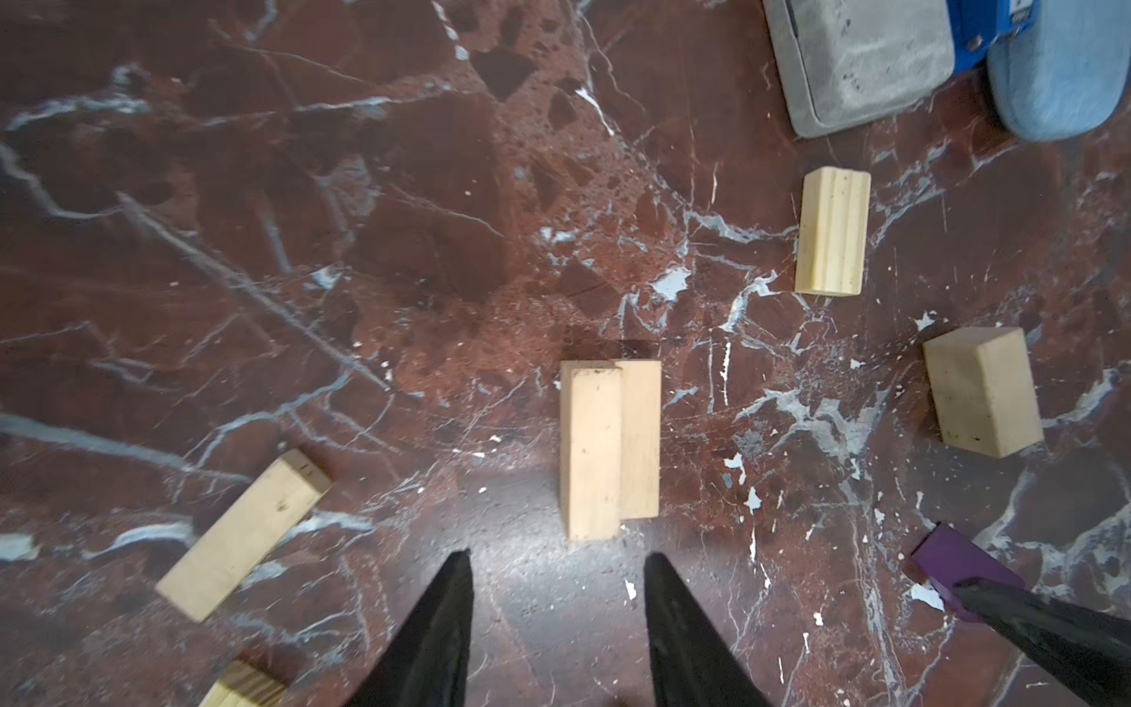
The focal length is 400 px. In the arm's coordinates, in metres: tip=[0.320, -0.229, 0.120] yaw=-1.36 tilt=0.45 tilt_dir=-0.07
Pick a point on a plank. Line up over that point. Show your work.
Plank: pixel (642, 372)
Spot straight below the gripper: (529, 449)
Offset right in the picture ≈ 0.055 m
Offset up in the picture ≈ 0.038 m
Picture right, in the arm's axes = (cos(yaw), sin(yaw)) = (cos(-1.36), sin(-1.36)) = (0.209, -0.978)
Picture up, in the arm's axes = (-sin(yaw), cos(yaw)) = (0.978, 0.209)
Move = offset right × picture right + offset up × picture up = 0.055 × (0.209, -0.978) + 0.038 × (0.978, 0.209) = (0.049, -0.046) m
Goal = tip + move = (0.320, -0.229) + (0.049, -0.046) = (0.369, -0.275) m
Length of the move = √(0.049² + (-0.046)²) = 0.067 m
Already lined up (within 0.02 m)? 0.067 ≥ 0.02, so no
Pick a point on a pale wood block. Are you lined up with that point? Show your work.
Pale wood block: pixel (838, 190)
Spot straight below the gripper: (529, 449)
Offset right in the picture ≈ 0.161 m
Offset up in the picture ≈ 0.126 m
Picture right, in the arm's axes = (cos(yaw), sin(yaw)) = (cos(-1.36), sin(-1.36)) = (0.209, -0.978)
Picture up, in the arm's axes = (-sin(yaw), cos(yaw)) = (0.978, 0.209)
Move = offset right × picture right + offset up × picture up = 0.161 × (0.209, -0.978) + 0.126 × (0.978, 0.209) = (0.157, -0.131) m
Goal = tip + move = (0.320, -0.229) + (0.157, -0.131) = (0.477, -0.360) m
Length of the move = √(0.157² + (-0.131)²) = 0.204 m
Lined up (within 0.02 m)? 0.204 ≥ 0.02, so no
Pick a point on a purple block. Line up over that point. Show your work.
Purple block: pixel (952, 561)
Spot straight below the gripper: (529, 449)
Offset right in the picture ≈ 0.247 m
Offset up in the picture ≈ -0.069 m
Picture right, in the arm's axes = (cos(yaw), sin(yaw)) = (cos(-1.36), sin(-1.36)) = (0.209, -0.978)
Picture up, in the arm's axes = (-sin(yaw), cos(yaw)) = (0.978, 0.209)
Move = offset right × picture right + offset up × picture up = 0.247 × (0.209, -0.978) + (-0.069) × (0.978, 0.209) = (-0.016, -0.256) m
Goal = tip + move = (0.320, -0.229) + (-0.016, -0.256) = (0.304, -0.485) m
Length of the move = √((-0.016)² + (-0.256)²) = 0.256 m
Already lined up (within 0.02 m)? 0.256 ≥ 0.02, so no
